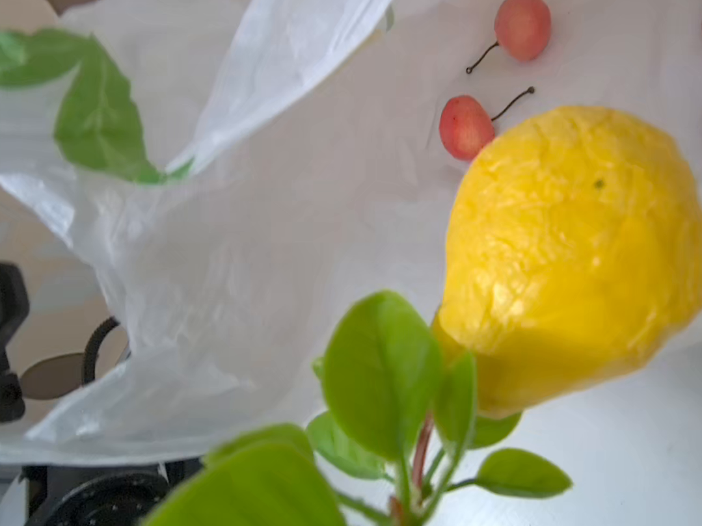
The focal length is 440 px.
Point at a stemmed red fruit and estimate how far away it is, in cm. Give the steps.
Position in the image: (524, 15)
Edges: (494, 30), (539, 54)
Span in pixels = √((539 − 494)² + (54 − 30)²) = 51 px
Real span ≈ 3.5 cm
Depth = focal length × real span ÷ span in pixels = 440 × 3.5 ÷ 51 = 30.2 cm
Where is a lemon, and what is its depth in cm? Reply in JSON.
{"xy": [580, 262], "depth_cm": 8.5}
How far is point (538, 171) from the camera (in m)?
0.09
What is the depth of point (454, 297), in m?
0.10
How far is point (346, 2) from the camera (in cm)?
10.6
